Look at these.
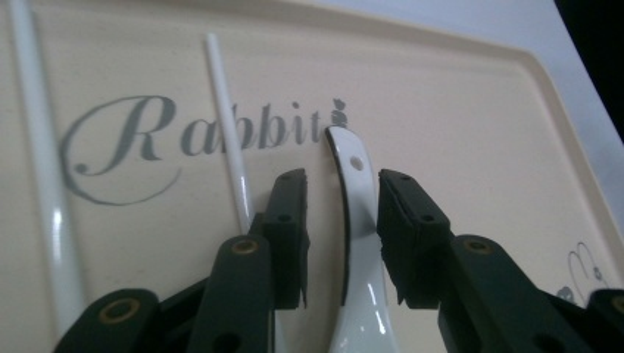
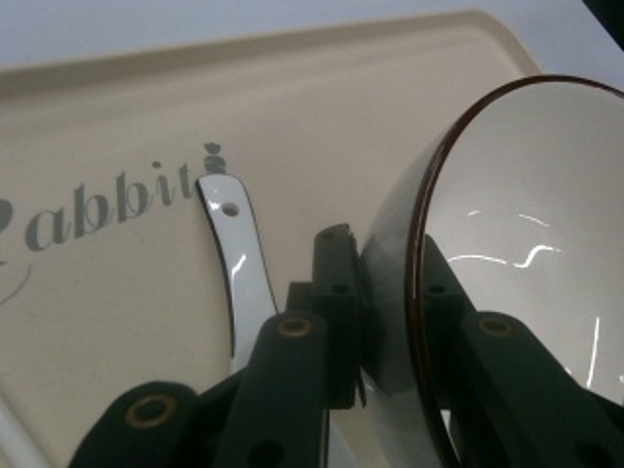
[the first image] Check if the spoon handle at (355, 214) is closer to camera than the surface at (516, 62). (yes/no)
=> Yes
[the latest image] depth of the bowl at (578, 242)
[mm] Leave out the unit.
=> 157
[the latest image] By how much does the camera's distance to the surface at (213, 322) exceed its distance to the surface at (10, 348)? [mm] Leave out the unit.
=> 25
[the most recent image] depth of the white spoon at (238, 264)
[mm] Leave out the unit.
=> 141
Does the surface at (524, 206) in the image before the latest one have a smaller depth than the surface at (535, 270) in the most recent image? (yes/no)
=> No
